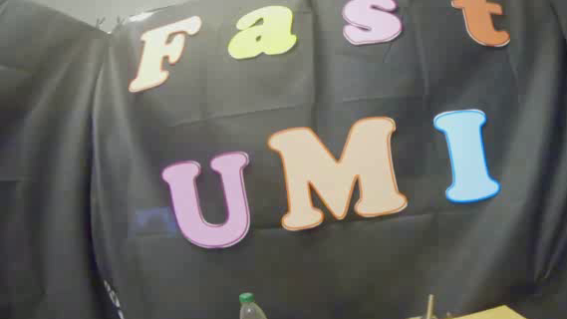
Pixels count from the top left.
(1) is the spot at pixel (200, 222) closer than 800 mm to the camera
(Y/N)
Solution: N
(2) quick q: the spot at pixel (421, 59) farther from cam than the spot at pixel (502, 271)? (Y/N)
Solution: Y
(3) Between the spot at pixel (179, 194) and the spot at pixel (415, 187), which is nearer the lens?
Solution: spot at pixel (415, 187)
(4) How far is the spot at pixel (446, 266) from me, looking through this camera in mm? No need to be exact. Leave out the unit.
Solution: 826
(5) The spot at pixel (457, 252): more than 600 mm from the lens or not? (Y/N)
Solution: Y
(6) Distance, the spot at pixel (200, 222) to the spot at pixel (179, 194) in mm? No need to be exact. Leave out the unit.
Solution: 129
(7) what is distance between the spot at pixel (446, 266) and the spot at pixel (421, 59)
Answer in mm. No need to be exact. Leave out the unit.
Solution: 760
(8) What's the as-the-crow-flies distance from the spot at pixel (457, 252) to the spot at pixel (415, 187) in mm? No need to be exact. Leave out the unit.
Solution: 264
